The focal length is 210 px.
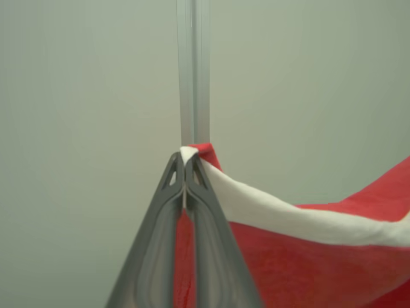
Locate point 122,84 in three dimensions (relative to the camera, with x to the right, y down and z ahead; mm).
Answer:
(-161, -137, 391)

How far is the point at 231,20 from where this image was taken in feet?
1.514

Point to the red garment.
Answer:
(331, 260)

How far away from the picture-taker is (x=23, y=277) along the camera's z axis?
0.387 metres

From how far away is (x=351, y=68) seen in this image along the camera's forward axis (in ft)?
2.007

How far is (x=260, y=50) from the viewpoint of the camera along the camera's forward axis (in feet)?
1.641

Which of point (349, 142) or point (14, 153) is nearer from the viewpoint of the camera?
point (14, 153)

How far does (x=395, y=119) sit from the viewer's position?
72.4 cm

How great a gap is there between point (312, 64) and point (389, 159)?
45.4cm

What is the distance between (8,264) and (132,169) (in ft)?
1.046

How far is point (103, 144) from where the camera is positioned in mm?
398

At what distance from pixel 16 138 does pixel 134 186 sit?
24.0 centimetres

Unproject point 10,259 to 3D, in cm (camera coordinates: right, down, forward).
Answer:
(-39.3, 21.7, 37.2)

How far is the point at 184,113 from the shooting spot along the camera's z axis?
17.77 inches

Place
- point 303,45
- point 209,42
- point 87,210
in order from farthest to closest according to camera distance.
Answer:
point 303,45 > point 209,42 > point 87,210

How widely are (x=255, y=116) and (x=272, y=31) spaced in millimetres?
201

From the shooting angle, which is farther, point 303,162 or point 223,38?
point 303,162

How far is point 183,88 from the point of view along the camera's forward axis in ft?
1.446
